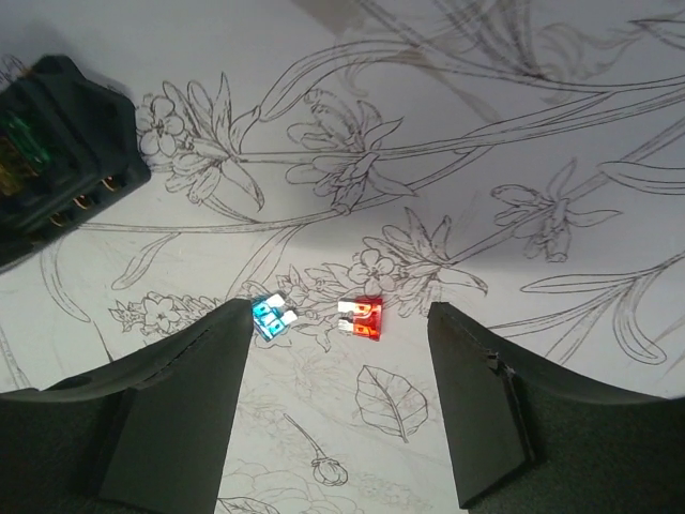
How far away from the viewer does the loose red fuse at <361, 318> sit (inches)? 7.2 in
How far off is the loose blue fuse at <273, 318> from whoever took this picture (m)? 0.186 m
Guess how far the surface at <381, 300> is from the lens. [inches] 7.0 in
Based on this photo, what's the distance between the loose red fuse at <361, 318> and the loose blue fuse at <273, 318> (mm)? 39 mm
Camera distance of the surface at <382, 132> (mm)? 151 mm
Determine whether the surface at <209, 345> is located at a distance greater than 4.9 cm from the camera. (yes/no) yes
